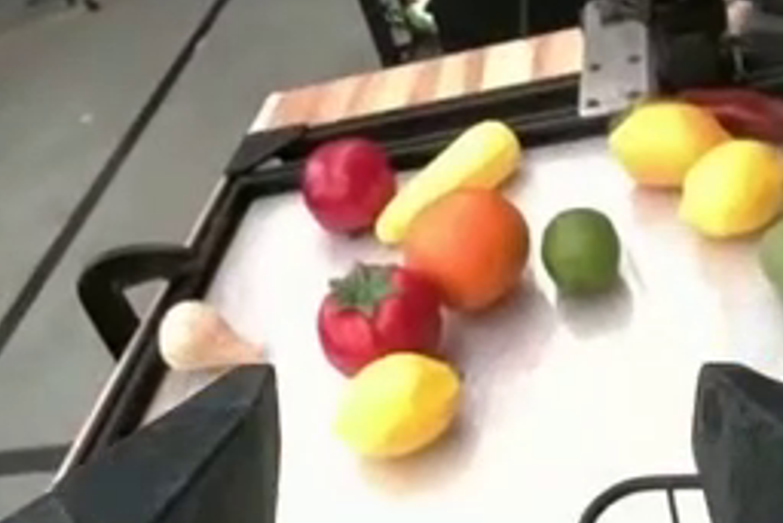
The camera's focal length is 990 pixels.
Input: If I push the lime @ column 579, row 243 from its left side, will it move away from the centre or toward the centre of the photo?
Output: away from the centre
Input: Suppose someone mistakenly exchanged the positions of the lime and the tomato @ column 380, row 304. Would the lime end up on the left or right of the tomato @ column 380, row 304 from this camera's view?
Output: left
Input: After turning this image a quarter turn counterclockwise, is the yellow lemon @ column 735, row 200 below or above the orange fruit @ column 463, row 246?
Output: above
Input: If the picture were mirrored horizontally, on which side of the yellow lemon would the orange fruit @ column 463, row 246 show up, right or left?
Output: right
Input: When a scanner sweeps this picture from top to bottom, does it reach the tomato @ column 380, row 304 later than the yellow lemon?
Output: yes
